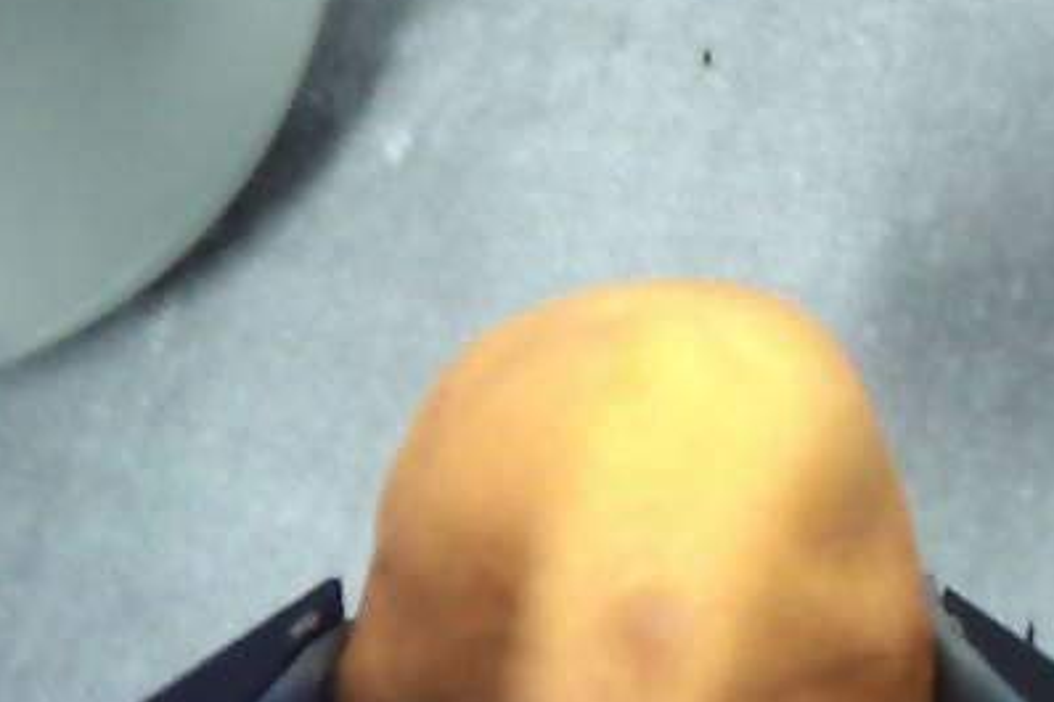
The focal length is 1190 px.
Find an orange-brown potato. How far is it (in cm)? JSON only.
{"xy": [623, 626], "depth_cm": 9.4}
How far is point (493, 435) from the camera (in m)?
0.105
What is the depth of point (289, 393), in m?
0.323
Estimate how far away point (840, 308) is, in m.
0.303
